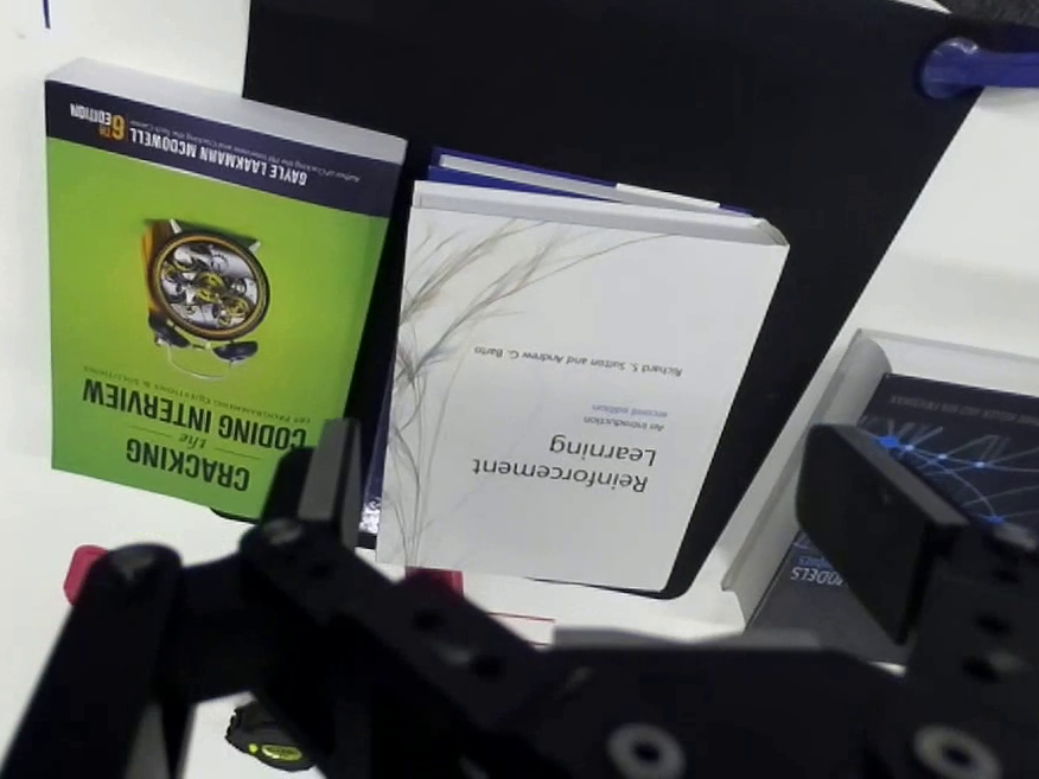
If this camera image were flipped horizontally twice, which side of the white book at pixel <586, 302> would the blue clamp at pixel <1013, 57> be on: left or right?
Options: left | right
right
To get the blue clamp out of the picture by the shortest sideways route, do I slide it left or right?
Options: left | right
right
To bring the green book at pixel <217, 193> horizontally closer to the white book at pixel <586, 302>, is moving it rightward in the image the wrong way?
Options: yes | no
no
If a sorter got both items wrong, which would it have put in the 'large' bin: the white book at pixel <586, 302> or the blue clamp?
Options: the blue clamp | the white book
the blue clamp
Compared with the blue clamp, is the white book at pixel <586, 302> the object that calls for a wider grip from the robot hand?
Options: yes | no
yes
